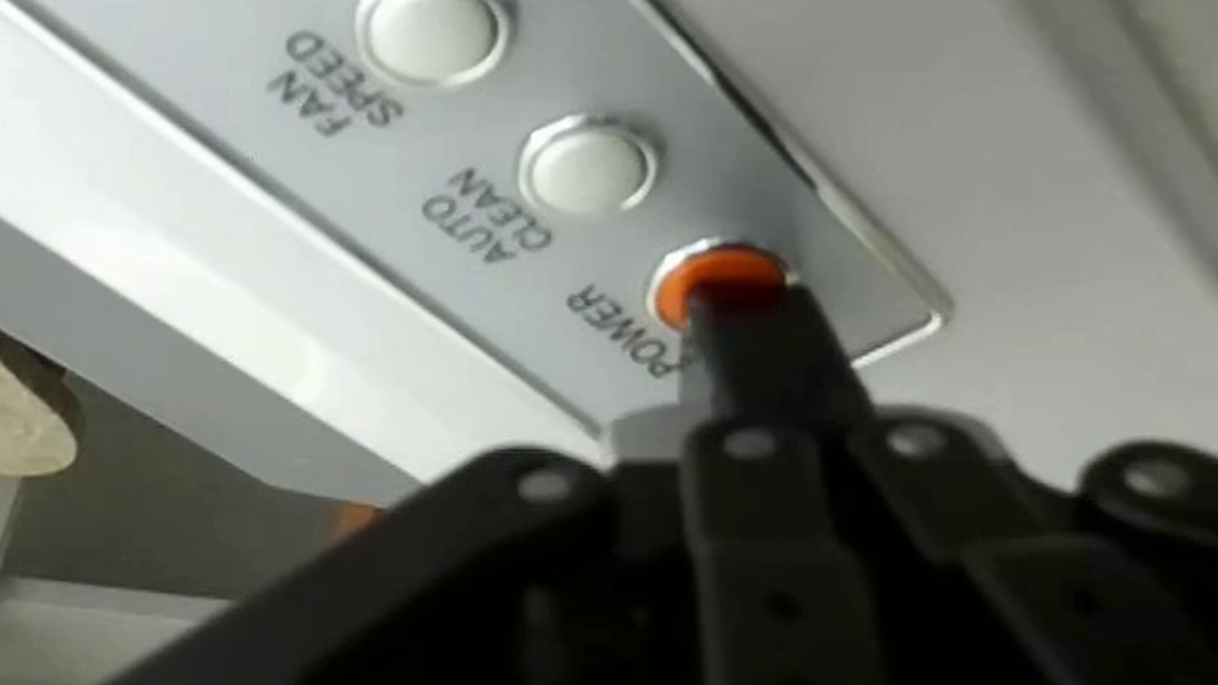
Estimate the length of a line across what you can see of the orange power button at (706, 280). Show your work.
True span ~ 1.5 cm
Edges: (653, 303), (771, 254)
Apparent span = sqrt((771 - 653)**2 + (303 - 254)**2) = 128 px
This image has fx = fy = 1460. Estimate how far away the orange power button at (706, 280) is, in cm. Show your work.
Depth = focal length * true span / apparent span = 1460 * 1.5 / 128 = 17.1 cm
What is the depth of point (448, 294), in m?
0.171
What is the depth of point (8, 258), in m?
0.247
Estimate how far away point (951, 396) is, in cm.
19.0
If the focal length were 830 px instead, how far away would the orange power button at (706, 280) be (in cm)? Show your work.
Depth = focal length * true span / apparent span = 830 * 1.5 / 128 = 9.7 cm
